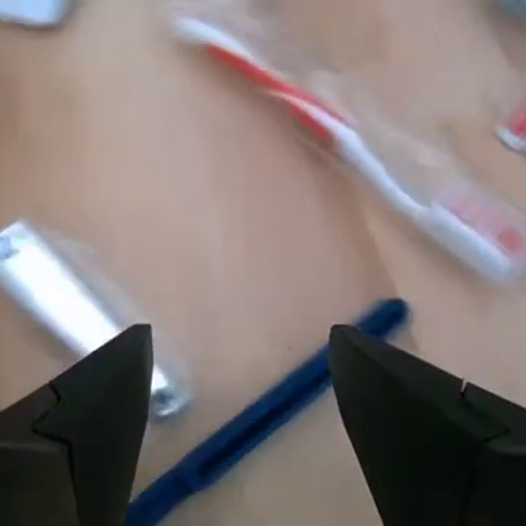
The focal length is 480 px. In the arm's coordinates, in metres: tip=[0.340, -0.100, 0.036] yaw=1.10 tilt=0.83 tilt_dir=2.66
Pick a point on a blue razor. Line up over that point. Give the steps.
Blue razor: pixel (278, 421)
Where the gripper would land: (231, 392)
Offset right in the image ≈ 0.013 m
Offset up in the image ≈ -0.009 m
Image right, in the arm's axes = (cos(yaw), sin(yaw)) = (cos(1.10), sin(1.10)) = (0.454, 0.891)
Image up, in the arm's axes = (-sin(yaw), cos(yaw)) = (-0.891, 0.454)
Move = offset right · image right + offset up · image up = 0.013 · (0.454, 0.891) + (-0.009) · (-0.891, 0.454) = (0.014, 0.007) m
Target = tip + move = (0.340, -0.100) + (0.014, 0.007) = (0.354, -0.093) m
Distance to move = √(0.014² + 0.007²) = 0.016 m
Already lined up (within 0.02 m)? 0.016 < 0.02, so yes
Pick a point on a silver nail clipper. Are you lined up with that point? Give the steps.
Silver nail clipper: pixel (69, 304)
Where the gripper would land: (231, 392)
Offset right in the image ≈ -0.050 m
Offset up in the image ≈ 0.024 m
Image right, in the arm's axes = (cos(yaw), sin(yaw)) = (cos(1.10), sin(1.10)) = (0.454, 0.891)
Image up, in the arm's axes = (-sin(yaw), cos(yaw)) = (-0.891, 0.454)
Move = offset right · image right + offset up · image up = -0.050 · (0.454, 0.891) + 0.024 · (-0.891, 0.454) = (-0.044, -0.034) m
Target = tip + move = (0.340, -0.100) + (-0.044, -0.034) = (0.296, -0.134) m
Distance to move = √((-0.044)² + (-0.034)²) = 0.056 m
Lined up (within 0.02 m)? 0.056 ≥ 0.02, so no
